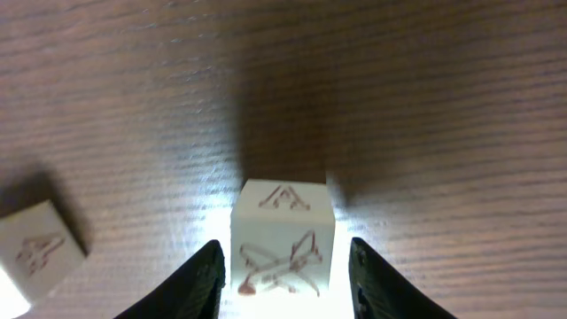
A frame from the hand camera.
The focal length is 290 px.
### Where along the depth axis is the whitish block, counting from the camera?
~10.4 centimetres.

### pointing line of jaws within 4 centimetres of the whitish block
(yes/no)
No.

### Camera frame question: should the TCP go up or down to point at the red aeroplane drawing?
Up.

